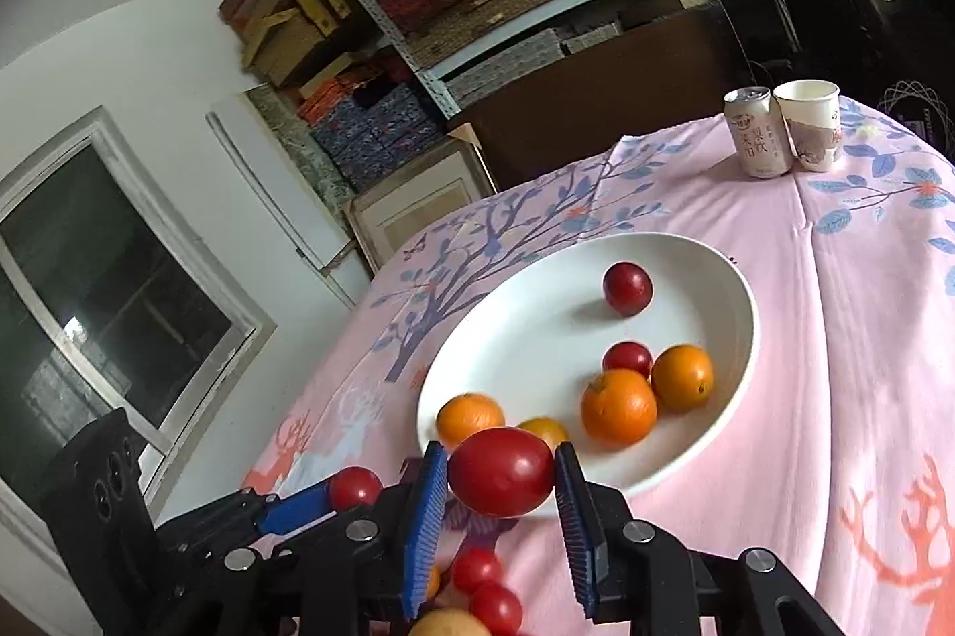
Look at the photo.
Between the paper cup and the can, which is nearer the lens? Answer in a sentence.
=> It's the paper cup.
The red fruit @ <627, 284> or the plate: which one is farther away from the camera? Answer in a sentence.
=> The more distant is the plate.
Could you tell me the width of the red fruit @ <627, 284>, in cm? Tell me briefly.
=> About 4.0 centimeters across.
